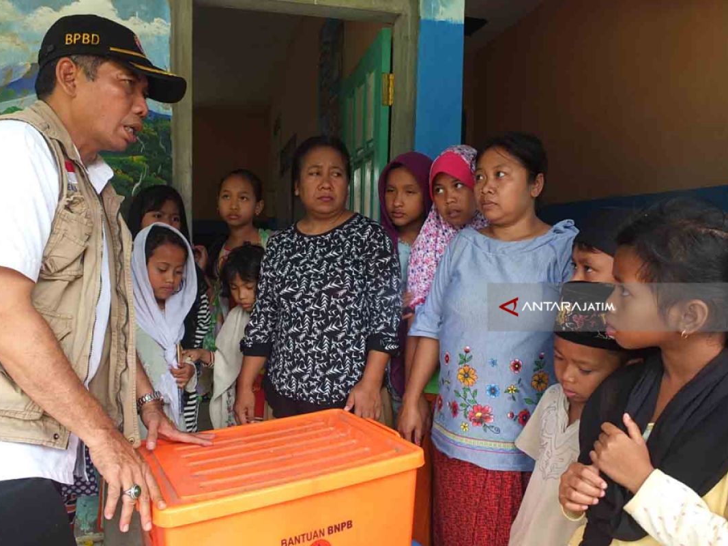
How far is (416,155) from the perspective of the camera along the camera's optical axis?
2269 mm

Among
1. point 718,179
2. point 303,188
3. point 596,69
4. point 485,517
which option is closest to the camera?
point 485,517

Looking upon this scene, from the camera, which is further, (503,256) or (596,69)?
(596,69)

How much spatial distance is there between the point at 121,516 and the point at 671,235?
109 centimetres

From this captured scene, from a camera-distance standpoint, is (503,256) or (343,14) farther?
(343,14)

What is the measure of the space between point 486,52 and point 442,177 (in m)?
5.13

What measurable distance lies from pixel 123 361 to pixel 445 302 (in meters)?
0.95

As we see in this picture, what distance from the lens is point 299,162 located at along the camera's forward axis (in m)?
2.08

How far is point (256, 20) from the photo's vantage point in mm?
5784

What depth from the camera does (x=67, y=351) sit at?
107 centimetres

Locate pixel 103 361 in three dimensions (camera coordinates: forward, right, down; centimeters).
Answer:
(127, -59, 20)

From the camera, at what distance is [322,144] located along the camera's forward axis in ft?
6.68

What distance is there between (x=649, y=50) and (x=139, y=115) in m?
3.89

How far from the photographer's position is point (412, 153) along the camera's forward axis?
2.29 meters

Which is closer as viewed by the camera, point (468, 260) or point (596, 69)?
point (468, 260)

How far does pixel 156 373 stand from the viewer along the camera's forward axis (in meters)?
2.10

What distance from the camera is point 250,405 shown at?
2.03m

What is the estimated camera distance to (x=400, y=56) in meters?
2.95

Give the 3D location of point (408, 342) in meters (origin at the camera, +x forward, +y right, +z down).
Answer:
(2.01, 0.15, 0.24)

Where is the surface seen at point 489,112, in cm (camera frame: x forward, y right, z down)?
(652, 142, -182)

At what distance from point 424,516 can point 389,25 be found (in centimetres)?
241

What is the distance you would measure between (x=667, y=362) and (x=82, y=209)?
3.82 feet

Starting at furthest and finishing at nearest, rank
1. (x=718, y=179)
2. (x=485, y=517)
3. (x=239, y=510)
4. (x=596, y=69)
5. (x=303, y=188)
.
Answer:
(x=596, y=69)
(x=718, y=179)
(x=303, y=188)
(x=485, y=517)
(x=239, y=510)
